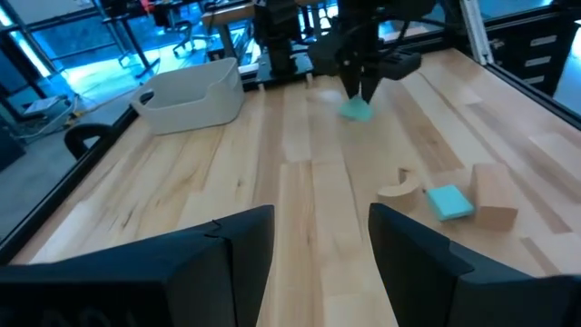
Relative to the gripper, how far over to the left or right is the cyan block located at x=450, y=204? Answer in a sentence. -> The horizontal offset in the image from the tool tip to the cyan block located at x=450, y=204 is 5.6in to the right.
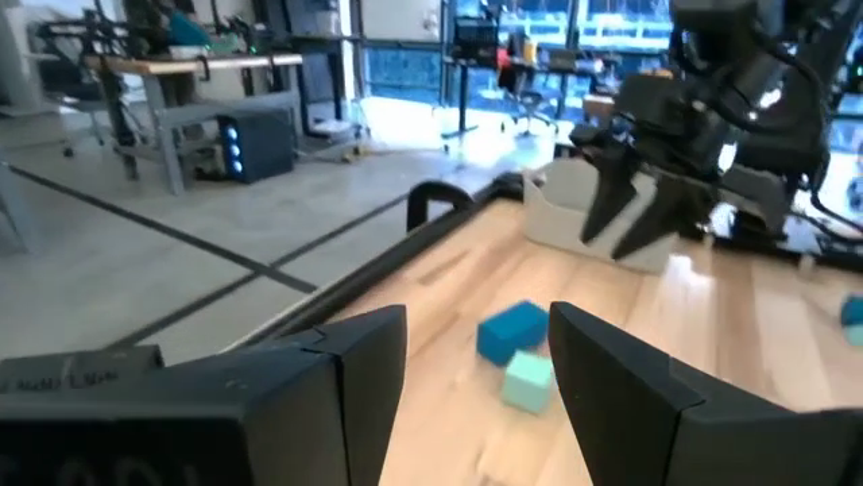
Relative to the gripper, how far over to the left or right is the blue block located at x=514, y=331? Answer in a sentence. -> The horizontal offset in the image from the tool tip to the blue block located at x=514, y=331 is 2.2in to the right.
